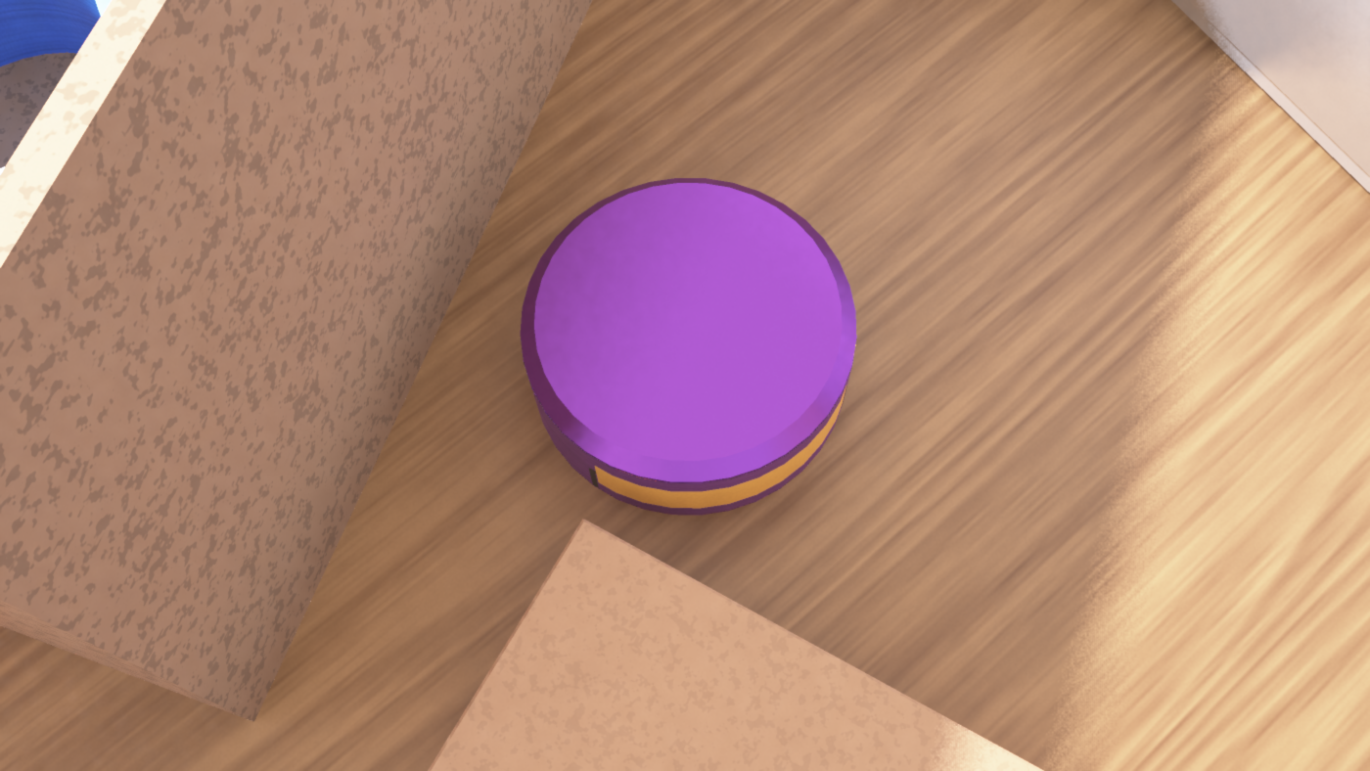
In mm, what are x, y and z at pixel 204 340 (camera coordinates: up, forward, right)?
(8, 248, -90)

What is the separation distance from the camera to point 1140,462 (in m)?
0.352

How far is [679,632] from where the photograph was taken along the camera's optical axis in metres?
0.310

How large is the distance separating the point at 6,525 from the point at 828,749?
0.177 meters

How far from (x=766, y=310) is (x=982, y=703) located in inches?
4.37

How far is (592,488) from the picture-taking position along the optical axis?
1.154ft

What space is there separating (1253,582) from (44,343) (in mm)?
284

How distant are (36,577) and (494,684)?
0.373 feet

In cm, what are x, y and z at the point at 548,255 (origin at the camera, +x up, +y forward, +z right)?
(3.3, 34.1, -3.5)

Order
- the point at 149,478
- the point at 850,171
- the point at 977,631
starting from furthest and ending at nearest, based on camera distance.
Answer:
the point at 850,171 > the point at 977,631 > the point at 149,478

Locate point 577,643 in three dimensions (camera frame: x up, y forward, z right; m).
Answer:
(-0.060, 0.310, -0.025)

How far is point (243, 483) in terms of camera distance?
0.282 meters

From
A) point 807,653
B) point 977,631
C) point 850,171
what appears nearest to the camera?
point 807,653

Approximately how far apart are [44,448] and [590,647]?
0.137 meters

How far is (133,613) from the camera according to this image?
0.834ft

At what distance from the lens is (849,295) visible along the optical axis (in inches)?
13.27

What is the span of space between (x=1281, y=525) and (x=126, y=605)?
0.277m

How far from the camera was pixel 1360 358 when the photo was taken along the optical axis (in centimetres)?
36.3

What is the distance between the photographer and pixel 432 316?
0.362m

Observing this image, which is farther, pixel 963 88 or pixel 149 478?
pixel 963 88

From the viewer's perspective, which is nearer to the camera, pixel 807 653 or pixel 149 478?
pixel 149 478

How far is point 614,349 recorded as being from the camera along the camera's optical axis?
12.94 inches

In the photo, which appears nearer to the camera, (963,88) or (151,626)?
(151,626)
